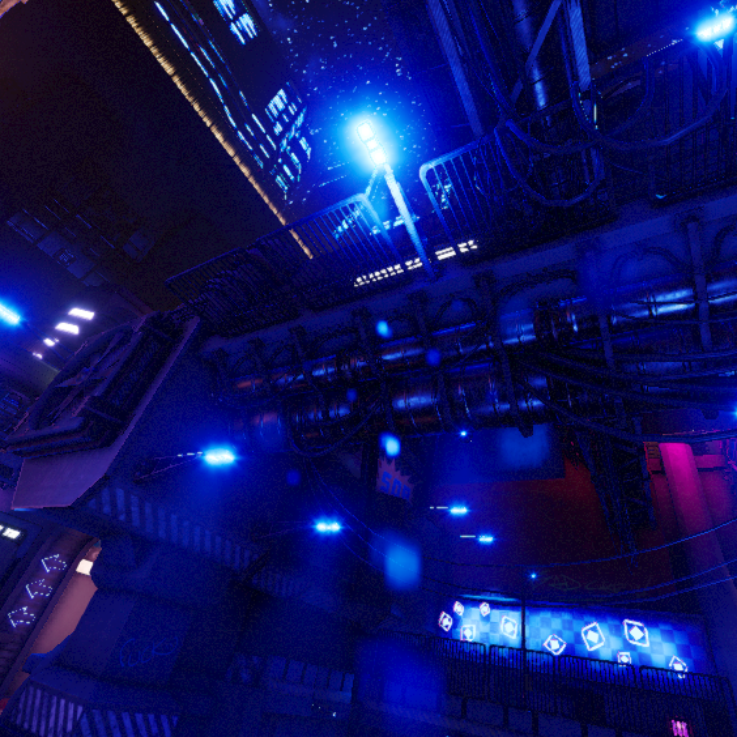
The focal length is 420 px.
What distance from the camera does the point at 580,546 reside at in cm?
2212

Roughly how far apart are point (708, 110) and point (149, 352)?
12.8 m

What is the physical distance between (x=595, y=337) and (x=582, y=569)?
1877 centimetres

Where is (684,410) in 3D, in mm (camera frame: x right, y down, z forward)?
(16291, 2214, 20745)

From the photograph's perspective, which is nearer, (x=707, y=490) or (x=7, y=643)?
(x=7, y=643)

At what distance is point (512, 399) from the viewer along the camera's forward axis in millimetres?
8803

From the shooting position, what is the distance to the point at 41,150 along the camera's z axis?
68.0 meters

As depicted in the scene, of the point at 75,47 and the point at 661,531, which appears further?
the point at 75,47

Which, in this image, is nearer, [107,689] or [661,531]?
[107,689]

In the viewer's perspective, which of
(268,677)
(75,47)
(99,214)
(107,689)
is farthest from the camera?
(99,214)

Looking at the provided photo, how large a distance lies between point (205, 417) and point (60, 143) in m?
79.8

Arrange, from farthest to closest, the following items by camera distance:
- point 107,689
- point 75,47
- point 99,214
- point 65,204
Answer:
point 99,214 > point 65,204 > point 75,47 > point 107,689

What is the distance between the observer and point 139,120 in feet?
235

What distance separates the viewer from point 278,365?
1267 cm

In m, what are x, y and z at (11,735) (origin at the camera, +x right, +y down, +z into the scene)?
(-8.46, 8.73, 10.11)

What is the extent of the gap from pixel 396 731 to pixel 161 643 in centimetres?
976

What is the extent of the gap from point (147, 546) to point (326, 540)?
761 cm

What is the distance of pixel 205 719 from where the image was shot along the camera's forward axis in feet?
42.4

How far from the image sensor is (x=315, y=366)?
36.9 feet

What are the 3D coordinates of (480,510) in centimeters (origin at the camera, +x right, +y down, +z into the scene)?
(724, 915, 2633)

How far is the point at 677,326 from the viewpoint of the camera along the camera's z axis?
7.79m

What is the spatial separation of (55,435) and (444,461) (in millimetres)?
24088

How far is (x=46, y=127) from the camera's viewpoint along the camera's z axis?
6749 centimetres
